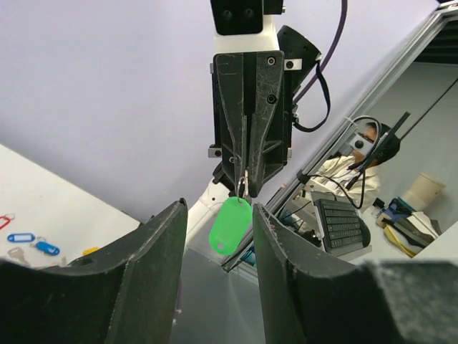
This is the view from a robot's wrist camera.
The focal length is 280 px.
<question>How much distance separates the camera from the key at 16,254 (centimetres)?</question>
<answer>About 55.2 cm.</answer>
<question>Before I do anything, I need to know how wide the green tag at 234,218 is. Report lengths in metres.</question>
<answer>About 0.021 m.</answer>
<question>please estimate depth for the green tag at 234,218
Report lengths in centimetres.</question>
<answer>About 18.6 cm.</answer>
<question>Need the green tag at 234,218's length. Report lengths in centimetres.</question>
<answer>About 4.0 cm.</answer>
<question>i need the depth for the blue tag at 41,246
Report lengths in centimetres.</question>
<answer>About 59.3 cm.</answer>
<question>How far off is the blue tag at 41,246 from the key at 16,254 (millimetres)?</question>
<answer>About 47 mm.</answer>
